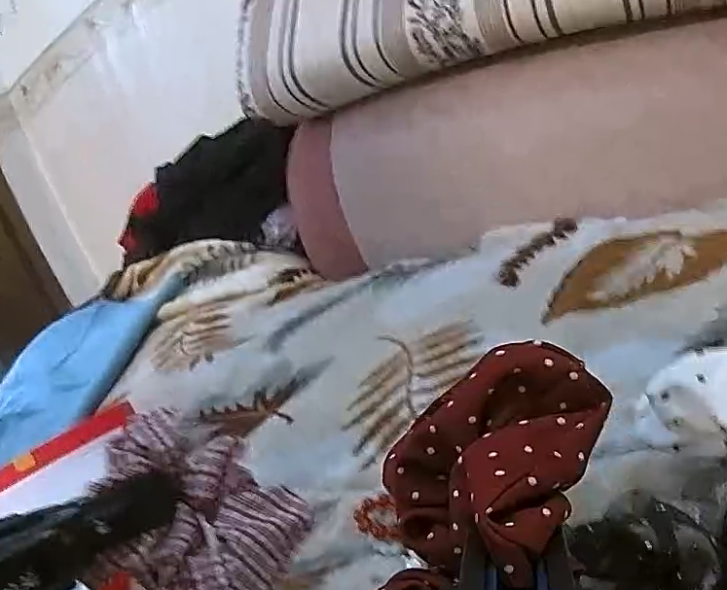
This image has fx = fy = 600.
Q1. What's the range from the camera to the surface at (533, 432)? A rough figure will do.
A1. 11 centimetres

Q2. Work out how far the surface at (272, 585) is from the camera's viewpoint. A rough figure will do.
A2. 20 centimetres

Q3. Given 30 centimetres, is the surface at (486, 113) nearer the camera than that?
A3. no

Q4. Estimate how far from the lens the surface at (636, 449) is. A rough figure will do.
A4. 26 centimetres

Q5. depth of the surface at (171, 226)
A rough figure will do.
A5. 94 centimetres

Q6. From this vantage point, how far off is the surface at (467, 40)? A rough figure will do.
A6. 52 centimetres

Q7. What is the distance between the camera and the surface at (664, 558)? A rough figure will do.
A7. 15 centimetres

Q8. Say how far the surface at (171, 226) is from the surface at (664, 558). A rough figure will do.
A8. 90 centimetres

